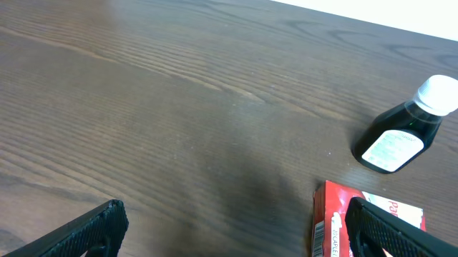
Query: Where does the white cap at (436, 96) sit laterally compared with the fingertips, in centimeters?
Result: 16.9 cm to the right or so.
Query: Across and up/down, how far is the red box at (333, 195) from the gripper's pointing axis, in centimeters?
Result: Shift 9.2 cm to the right and 7.2 cm down.
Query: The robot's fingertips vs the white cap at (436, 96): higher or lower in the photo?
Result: In the photo, the robot's fingertips appear lower than the white cap at (436, 96).
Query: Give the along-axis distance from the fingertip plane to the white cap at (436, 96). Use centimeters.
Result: 11.0 cm or so.
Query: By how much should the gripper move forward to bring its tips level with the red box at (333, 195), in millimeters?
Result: About 87 mm.
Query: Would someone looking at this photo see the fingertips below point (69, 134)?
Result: Yes.
